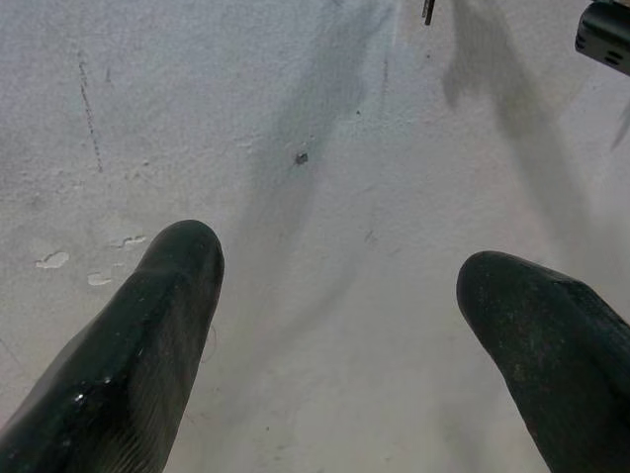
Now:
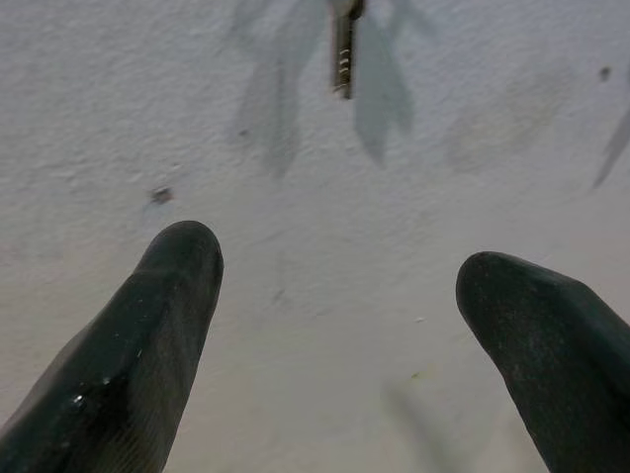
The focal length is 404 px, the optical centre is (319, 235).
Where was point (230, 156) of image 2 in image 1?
[348, 129]
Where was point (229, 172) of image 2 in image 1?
[346, 141]
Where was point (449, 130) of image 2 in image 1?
[498, 105]
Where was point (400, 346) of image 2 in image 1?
hidden
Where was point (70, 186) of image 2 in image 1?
[247, 152]
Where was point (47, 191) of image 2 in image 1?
[233, 156]
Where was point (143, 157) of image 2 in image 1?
[294, 131]
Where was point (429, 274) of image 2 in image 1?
[479, 220]
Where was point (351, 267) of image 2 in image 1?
[422, 213]
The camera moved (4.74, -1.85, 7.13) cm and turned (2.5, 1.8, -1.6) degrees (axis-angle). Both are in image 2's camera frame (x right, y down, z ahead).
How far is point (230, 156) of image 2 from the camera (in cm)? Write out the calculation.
In image 1: (348, 129)
Lens distortion: small
Without the rotation = (348, 129) rotated by (-2.5, -1.8, 1.6) degrees = (338, 148)
Disparity in x = 338 - 230 = 108 px
Pixels from centre = 338 - 319 = 19 px
Depth = (focal length × move right - pixels from centre × move ahead) / disparity = (404 × 4.74 - 19 × 7.13) / 108 = (1914.96 - 135.47) / 108 = 1779.49 / 108 = 16.5 cm
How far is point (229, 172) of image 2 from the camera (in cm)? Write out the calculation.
In image 1: (346, 141)
Lens distortion: small
Without the rotation = (346, 141) rotated by (-2.5, -1.8, 1.6) degrees = (335, 160)
Disparity in x = 335 - 229 = 106 px
Pixels from centre = 335 - 319 = 16 px
Depth = (focal length × move right - pixels from centre × move ahead) / disparity = (404 × 4.74 - 16 × 7.13) / 106 = (1914.96 - 114.08) / 106 = 1800.88 / 106 = 17.0 cm
